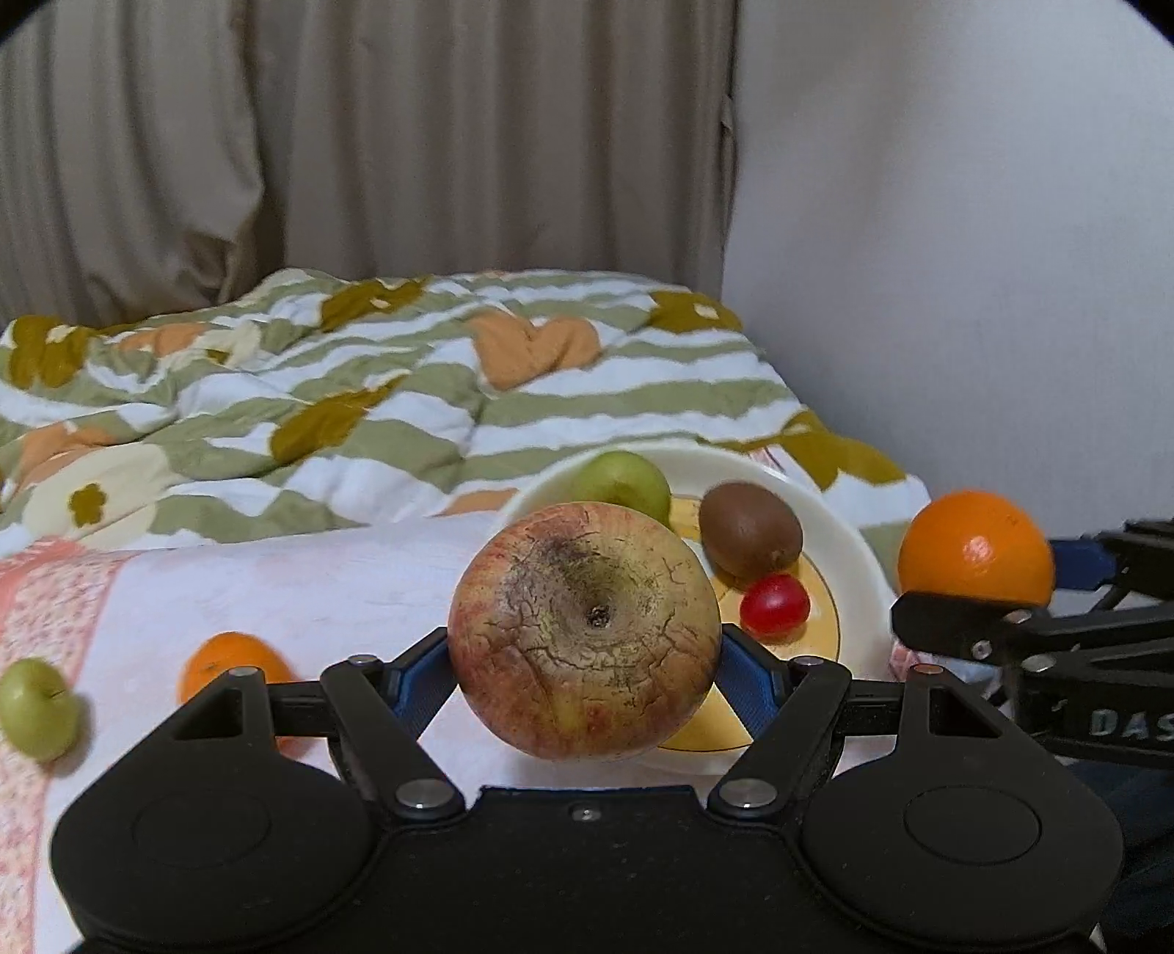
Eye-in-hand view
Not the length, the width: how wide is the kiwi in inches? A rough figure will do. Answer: Somewhere near 2 in.
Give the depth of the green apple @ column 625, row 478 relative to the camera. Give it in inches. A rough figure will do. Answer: I'd say 11 in.
